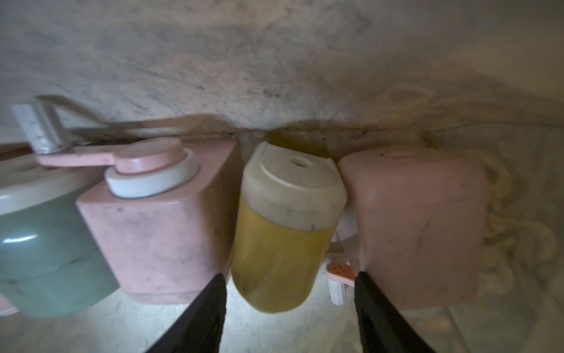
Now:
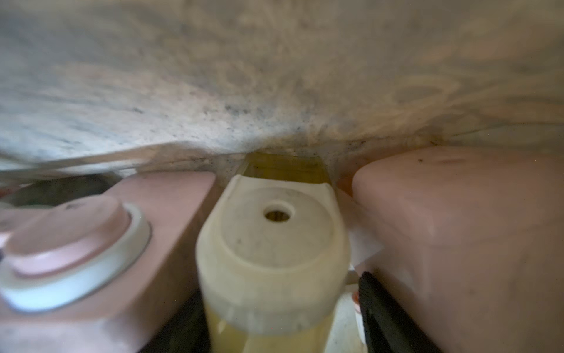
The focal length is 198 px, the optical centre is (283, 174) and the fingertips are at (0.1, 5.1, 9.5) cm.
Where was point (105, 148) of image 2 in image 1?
[163, 115]
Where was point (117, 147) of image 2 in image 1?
[171, 115]
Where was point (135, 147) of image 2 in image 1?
[185, 117]
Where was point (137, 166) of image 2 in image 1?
[179, 134]
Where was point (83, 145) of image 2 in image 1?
[149, 111]
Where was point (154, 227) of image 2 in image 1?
[201, 164]
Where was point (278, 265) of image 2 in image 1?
[304, 186]
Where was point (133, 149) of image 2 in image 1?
[183, 118]
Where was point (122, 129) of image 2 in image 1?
[183, 101]
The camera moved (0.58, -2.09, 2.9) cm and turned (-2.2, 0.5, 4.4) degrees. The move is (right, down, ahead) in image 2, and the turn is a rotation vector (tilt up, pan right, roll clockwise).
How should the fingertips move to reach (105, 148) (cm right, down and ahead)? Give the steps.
In image 1: (163, 115)
Lens distortion: small
Without the rotation = (163, 115) rotated by (2.2, -0.5, -4.4) degrees = (155, 116)
Shift in x = 155 - 105 = 50 px
Pixels from centre = 155 - 283 = -128 px
Depth = (focal length * move right - pixels from centre * move ahead) / shift = (198 * 0.58 - (-128) * 2.9) / 50 = (114.84 - (-371.2)) / 50 = 486.04 / 50 = 9.7 cm
Right of the camera = (x - centre x) * depth / focal length = (105 - 283) * 9.7 / 198 = -8.7 cm
Down from the camera = (y - centre y) * depth / focal length = (148 - 174) * 9.7 / 198 = -1.3 cm
Offset = (right, down, depth) - fingertips = (-8.7, -1.3, 9.7) - (0.1, 5.1, 9.5) = (-8.8, -6.4, 0.2) cm
Between the fingers? no
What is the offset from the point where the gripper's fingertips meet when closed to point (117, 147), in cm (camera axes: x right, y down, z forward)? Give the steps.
In image 1: (171, 115)
Lens distortion: small
Without the rotation = (171, 115) rotated by (2.2, -0.5, -4.4) degrees = (163, 115)
Shift in x = 163 - 117 = 46 px
Pixels from centre = 163 - 283 = -120 px
Depth = (focal length * move right - pixels from centre * move ahead) / shift = (198 * 0.58 - (-120) * 2.9) / 46 = (114.84 - (-348)) / 46 = 462.84 / 46 = 10.1 cm
Right of the camera ≈ -8.6 cm
Down from the camera ≈ -1.3 cm
Offset = (right, down, depth) - fingertips = (-8.6, -1.3, 10.1) - (0.1, 5.1, 9.5) = (-8.7, -6.4, 0.6) cm
Between the fingers? no
